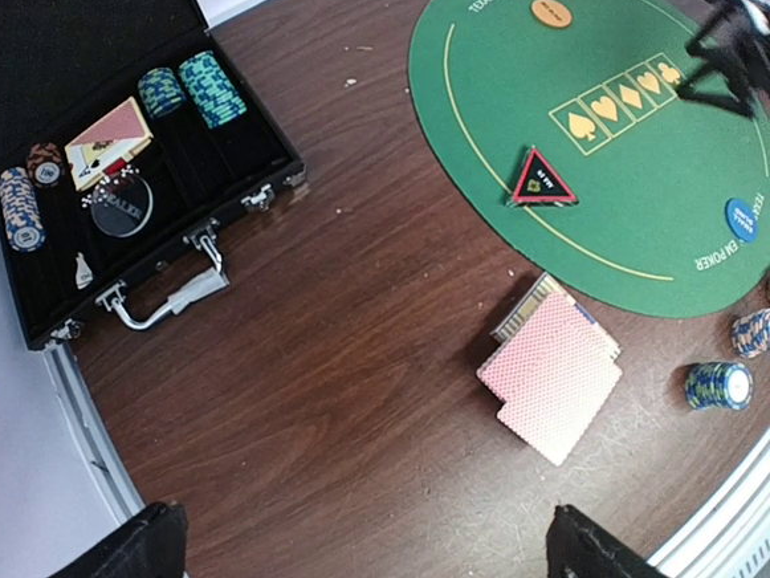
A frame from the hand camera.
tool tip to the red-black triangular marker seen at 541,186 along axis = 30.5cm
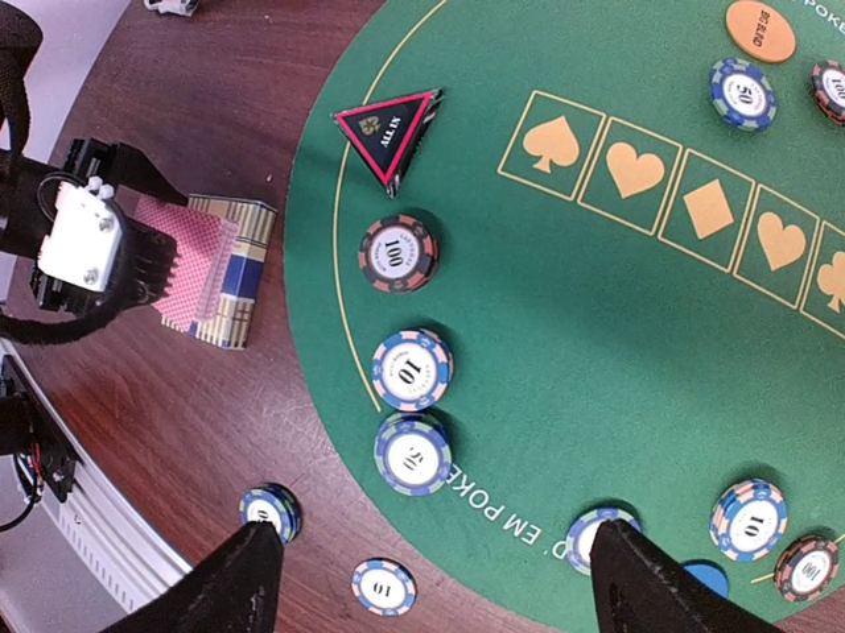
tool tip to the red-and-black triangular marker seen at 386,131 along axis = 19.5cm
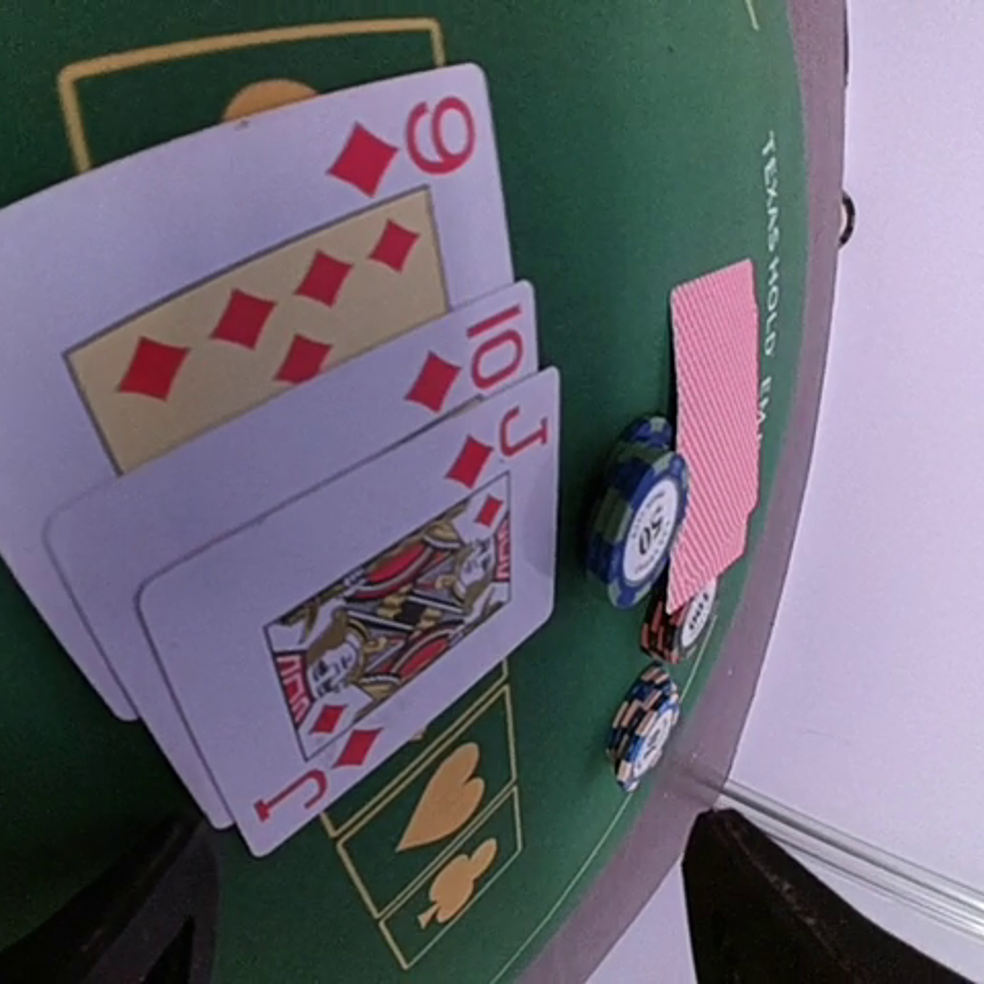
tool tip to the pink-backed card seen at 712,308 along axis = 12.6cm
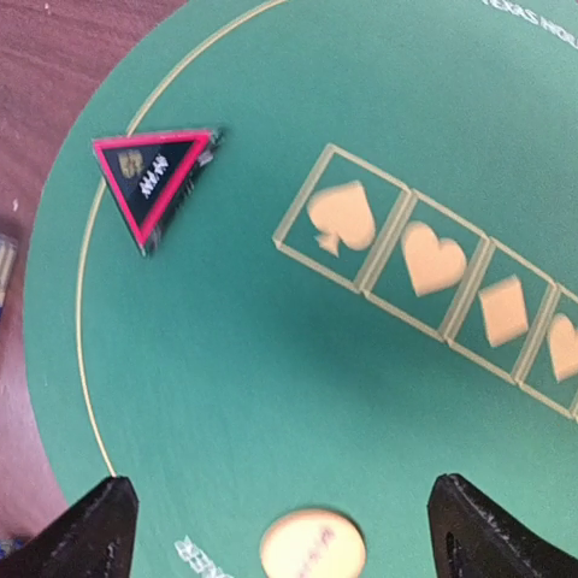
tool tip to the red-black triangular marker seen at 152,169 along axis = 12.1cm
